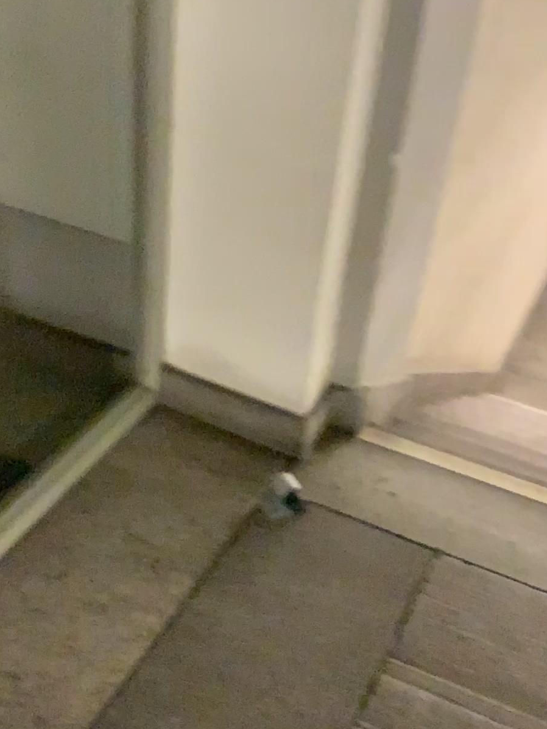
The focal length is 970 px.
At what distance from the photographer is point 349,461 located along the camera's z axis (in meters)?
2.12

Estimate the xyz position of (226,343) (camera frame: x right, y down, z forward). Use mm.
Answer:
(-102, -45, 2122)

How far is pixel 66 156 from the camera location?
2.24 m

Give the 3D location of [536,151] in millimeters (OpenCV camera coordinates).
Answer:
(922, -745, 3515)

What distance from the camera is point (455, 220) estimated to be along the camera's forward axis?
277 centimetres

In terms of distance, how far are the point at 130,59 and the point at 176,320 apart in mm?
553

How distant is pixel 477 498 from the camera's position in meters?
2.07

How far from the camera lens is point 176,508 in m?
1.96

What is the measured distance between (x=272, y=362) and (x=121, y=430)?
368 millimetres

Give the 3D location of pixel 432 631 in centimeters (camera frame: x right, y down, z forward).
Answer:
(28, 48, 175)

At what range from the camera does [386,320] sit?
6.95 feet

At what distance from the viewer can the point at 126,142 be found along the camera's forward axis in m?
2.14

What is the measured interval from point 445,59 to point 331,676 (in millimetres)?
1162

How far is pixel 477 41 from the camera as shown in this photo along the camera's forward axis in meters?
2.03

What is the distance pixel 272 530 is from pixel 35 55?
116 centimetres

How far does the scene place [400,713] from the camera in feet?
5.25

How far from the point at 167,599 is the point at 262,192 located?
790 mm
